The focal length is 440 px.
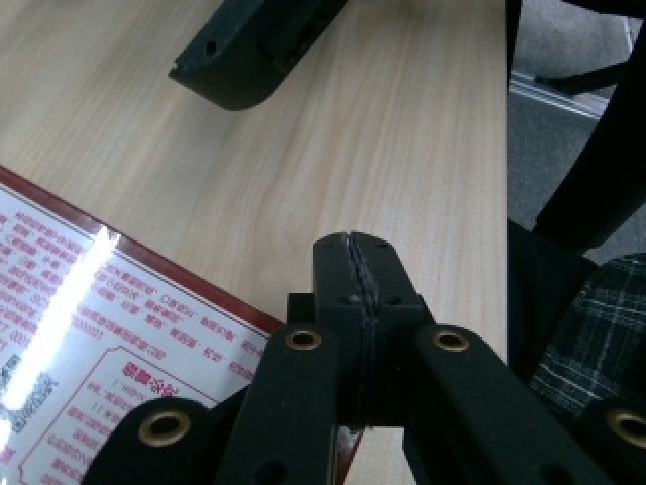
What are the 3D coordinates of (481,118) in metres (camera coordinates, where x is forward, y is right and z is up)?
(0.182, 0.065, 0.051)

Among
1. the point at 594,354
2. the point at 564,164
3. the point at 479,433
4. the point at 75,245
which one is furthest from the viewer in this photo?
the point at 564,164

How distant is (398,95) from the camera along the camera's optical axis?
178 mm

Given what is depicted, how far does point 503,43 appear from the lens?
20.9 cm

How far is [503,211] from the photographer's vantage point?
6.36 inches

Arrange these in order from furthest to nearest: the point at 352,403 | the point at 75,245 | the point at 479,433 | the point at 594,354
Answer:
1. the point at 594,354
2. the point at 75,245
3. the point at 352,403
4. the point at 479,433

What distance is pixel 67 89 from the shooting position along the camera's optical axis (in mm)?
148

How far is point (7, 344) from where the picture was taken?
8.7 centimetres

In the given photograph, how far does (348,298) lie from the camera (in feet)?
0.259

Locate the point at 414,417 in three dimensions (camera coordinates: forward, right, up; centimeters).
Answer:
(7.5, 1.6, -3.0)

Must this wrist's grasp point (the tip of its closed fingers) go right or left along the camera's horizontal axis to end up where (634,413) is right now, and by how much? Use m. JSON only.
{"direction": "right", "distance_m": 0.034}

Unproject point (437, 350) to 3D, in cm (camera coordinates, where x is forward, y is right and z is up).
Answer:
(6.8, 1.8, -1.7)

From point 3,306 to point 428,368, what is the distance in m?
0.087

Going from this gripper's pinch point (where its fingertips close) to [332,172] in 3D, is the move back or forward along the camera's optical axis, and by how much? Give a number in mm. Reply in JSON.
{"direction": "forward", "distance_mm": 40}

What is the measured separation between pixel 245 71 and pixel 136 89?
2.99 inches

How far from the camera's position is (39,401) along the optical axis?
0.084 meters

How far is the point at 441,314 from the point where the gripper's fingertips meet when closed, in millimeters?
41

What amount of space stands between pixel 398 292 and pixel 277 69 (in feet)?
0.195

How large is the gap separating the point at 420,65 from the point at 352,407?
0.517 ft

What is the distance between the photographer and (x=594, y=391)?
197 mm

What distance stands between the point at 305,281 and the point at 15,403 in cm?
7.7

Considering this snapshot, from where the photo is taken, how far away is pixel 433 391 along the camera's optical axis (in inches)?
2.54

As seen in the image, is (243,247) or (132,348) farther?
(243,247)

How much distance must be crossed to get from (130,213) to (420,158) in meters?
0.103

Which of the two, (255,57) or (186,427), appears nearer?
(186,427)

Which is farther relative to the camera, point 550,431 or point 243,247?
point 243,247

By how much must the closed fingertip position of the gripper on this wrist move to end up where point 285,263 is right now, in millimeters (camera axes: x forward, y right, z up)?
(21, -18, 1)
